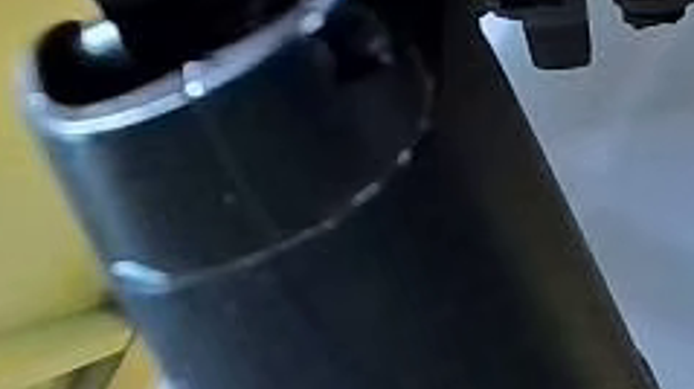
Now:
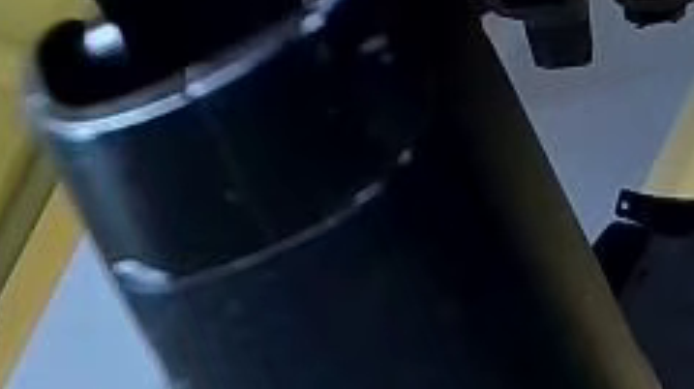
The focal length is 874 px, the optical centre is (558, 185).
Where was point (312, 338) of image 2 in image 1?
on the gripper
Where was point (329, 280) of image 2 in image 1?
on the gripper
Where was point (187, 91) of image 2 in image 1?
on the gripper
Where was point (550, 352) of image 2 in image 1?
on the gripper
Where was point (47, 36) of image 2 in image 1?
on the gripper
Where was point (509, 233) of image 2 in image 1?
on the gripper
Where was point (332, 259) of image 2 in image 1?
on the gripper
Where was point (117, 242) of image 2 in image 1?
on the gripper
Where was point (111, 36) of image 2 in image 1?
on the gripper
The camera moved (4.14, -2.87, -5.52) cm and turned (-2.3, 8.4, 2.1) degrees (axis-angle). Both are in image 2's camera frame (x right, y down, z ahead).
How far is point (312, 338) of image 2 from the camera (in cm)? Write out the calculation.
Same point in image 1: it moves with the camera, so can't triangulate
Estimated depth ≈ 6.8 cm
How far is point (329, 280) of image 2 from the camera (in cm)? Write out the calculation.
Same point in image 1: it moves with the camera, so can't triangulate
Estimated depth ≈ 6.6 cm
